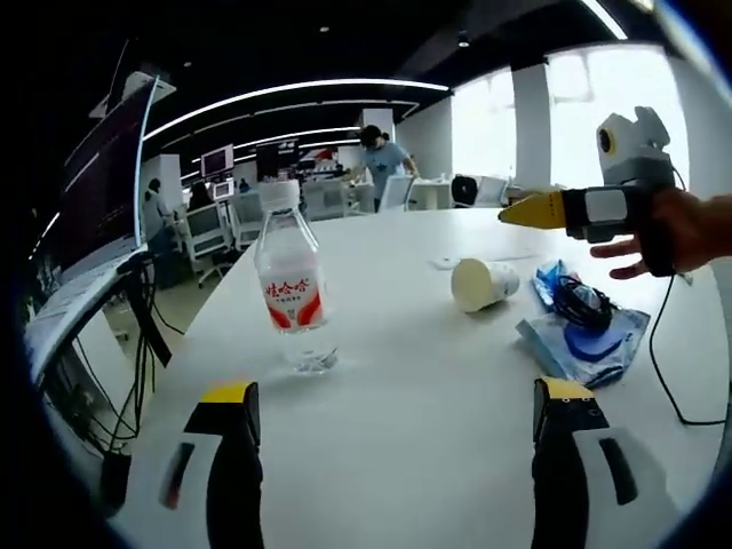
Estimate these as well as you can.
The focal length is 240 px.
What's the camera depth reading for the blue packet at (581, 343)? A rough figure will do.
From where the picture was taken, the blue packet at (581, 343) is about 208 mm away.
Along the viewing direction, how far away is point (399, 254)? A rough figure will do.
The z-distance from the camera to point (399, 254) is 518 mm.
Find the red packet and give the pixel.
The camera can't see the red packet from here.
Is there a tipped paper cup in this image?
yes
